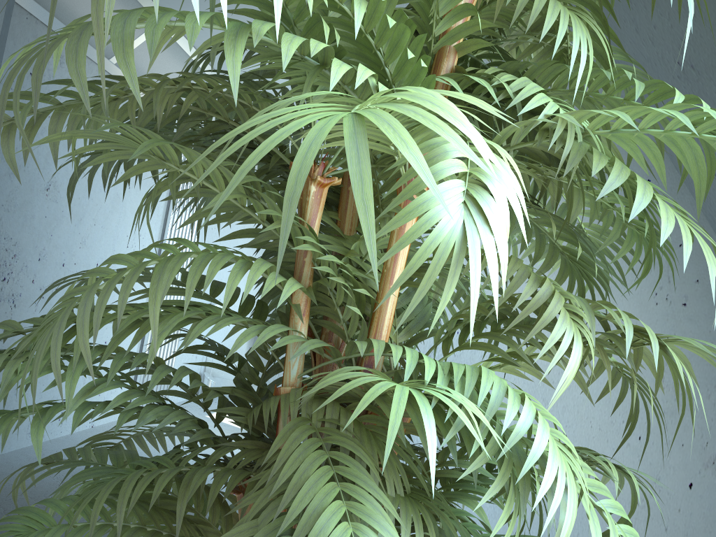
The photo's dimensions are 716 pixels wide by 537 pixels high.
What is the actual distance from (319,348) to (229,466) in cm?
16

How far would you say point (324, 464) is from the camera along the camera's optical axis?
624mm

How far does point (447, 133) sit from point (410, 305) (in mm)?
177

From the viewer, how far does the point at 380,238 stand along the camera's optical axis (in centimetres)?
75

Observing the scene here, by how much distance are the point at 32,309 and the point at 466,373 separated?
1804 millimetres

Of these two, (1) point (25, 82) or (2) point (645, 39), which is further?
(1) point (25, 82)

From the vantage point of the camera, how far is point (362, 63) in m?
0.68

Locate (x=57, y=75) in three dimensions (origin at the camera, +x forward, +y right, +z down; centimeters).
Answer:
(204, -99, -63)

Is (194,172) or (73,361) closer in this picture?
(73,361)

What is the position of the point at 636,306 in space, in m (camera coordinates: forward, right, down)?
(1.72, 0.77, 0.11)

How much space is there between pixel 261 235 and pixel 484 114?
312mm

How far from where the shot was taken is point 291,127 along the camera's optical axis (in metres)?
0.29

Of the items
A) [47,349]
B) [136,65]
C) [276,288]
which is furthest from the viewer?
[136,65]

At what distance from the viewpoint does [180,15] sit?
0.47 metres

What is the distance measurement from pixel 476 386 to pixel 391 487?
148mm

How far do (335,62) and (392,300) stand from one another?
280 millimetres

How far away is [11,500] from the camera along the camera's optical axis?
76.1 inches

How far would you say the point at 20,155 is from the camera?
204cm

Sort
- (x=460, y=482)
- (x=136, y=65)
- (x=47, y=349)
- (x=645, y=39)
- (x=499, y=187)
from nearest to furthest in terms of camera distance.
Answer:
(x=499, y=187)
(x=47, y=349)
(x=460, y=482)
(x=645, y=39)
(x=136, y=65)

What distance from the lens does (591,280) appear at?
0.84 metres

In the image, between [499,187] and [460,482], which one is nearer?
[499,187]

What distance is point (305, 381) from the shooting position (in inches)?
35.9

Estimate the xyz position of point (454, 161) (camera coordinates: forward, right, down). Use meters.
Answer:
(0.45, 0.07, -0.08)
